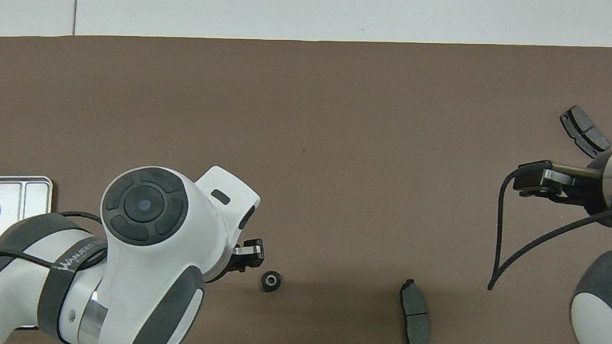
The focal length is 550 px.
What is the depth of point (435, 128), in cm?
91.5
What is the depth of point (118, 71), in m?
0.923
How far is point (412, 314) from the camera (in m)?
0.855
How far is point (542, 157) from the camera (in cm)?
89.4
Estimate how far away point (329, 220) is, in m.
0.884
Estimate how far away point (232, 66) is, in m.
0.925
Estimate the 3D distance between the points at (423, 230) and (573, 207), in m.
0.247
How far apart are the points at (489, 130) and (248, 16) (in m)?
0.453
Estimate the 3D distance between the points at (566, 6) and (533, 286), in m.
0.495
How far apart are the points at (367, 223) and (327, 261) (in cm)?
8.9
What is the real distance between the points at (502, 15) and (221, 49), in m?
0.489
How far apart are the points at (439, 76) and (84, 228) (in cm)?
64.0
